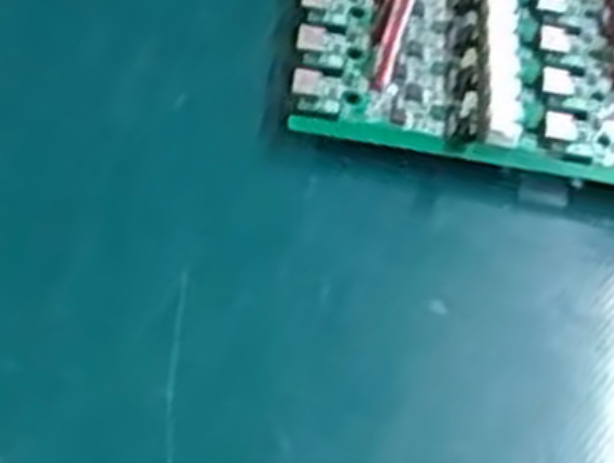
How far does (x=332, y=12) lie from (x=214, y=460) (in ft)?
0.430

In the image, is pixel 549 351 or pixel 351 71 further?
pixel 351 71

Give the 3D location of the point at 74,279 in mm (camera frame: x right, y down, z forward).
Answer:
(-52, 11, 265)

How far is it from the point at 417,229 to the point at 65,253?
8.3 cm

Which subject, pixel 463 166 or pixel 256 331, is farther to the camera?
pixel 463 166

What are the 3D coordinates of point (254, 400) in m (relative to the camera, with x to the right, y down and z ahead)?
(-0.011, 0.035, 0.249)

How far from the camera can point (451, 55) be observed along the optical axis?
31.0cm

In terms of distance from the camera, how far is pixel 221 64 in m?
0.308

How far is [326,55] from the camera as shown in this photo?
305mm

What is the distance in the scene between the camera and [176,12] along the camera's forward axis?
1.060 feet

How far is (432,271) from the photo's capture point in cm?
28.0

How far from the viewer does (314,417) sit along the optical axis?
0.821 feet

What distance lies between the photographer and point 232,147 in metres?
0.293

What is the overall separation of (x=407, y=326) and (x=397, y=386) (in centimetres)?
1.6

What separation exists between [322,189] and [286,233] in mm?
17

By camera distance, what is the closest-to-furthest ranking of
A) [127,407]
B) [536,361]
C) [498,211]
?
[127,407] < [536,361] < [498,211]

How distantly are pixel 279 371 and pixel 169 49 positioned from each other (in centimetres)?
10.1

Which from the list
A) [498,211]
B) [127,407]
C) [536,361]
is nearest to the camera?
[127,407]

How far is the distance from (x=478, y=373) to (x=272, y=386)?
4.7 cm

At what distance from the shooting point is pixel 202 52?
0.313 metres

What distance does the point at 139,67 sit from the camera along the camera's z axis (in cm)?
31.1

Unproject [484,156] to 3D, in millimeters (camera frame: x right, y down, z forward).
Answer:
(43, -18, 295)
